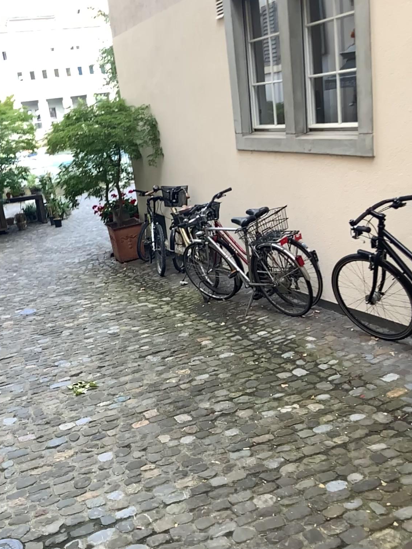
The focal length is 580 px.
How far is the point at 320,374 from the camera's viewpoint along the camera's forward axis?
378 cm

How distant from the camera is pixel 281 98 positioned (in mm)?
4980

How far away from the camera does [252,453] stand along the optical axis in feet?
9.54

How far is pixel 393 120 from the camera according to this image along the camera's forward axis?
12.4 ft

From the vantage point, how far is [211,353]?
444cm

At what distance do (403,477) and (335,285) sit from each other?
2401 mm

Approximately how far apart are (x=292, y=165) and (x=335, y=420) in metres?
2.51

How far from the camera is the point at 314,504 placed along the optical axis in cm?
242

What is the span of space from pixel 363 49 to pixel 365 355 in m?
2.06

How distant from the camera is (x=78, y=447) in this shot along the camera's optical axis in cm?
319

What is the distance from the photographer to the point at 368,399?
3.34 m

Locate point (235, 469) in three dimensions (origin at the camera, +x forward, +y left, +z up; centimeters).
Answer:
(277, -14, -94)

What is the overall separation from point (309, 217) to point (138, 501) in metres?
3.01

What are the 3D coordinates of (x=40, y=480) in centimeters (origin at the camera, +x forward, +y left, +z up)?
(289, 84, -104)

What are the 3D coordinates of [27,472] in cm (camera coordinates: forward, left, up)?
(299, 94, -104)

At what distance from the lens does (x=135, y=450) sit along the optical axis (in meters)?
3.08
